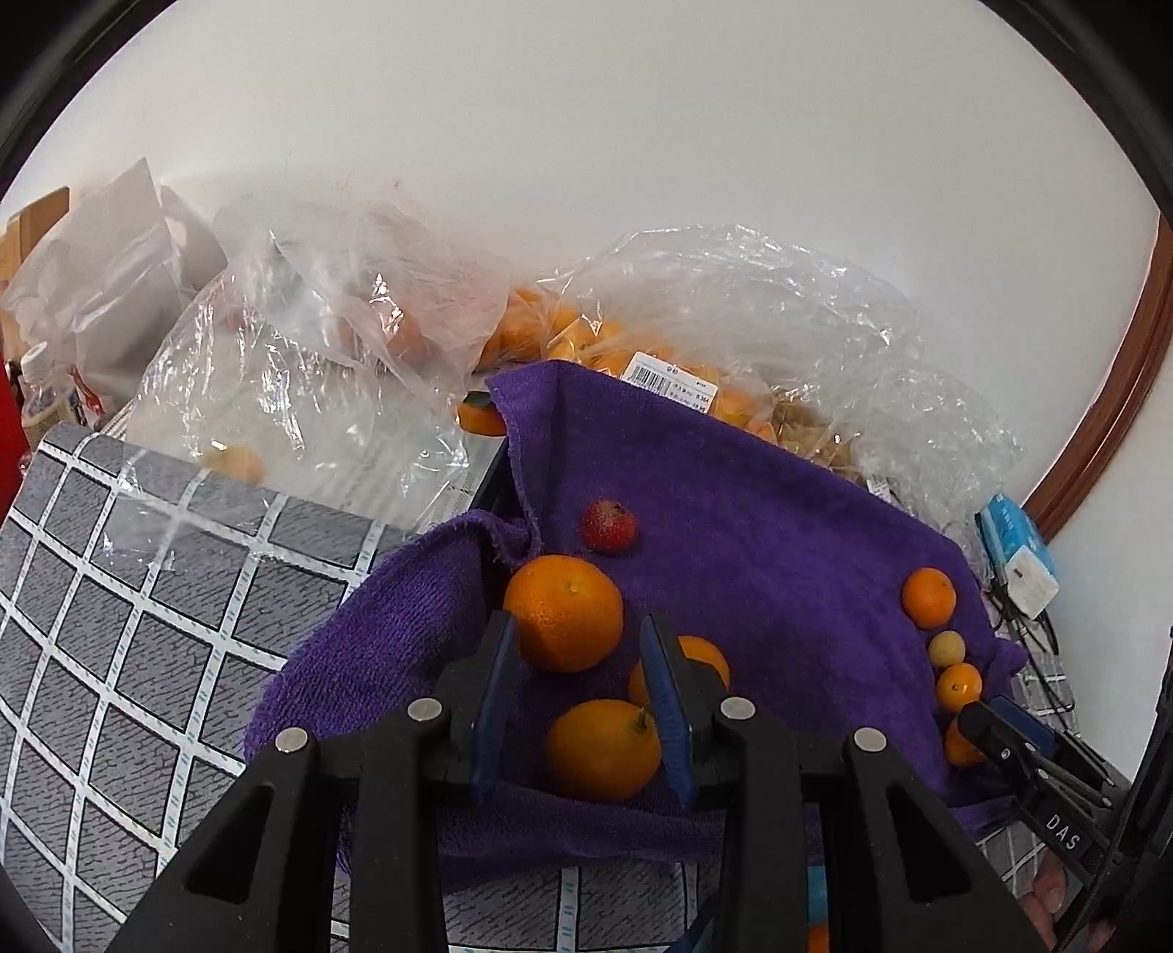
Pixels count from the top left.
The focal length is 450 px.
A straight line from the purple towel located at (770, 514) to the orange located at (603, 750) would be 0.188 m long.
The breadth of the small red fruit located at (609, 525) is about 0.023 m.
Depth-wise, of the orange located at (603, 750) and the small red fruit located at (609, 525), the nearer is the orange.
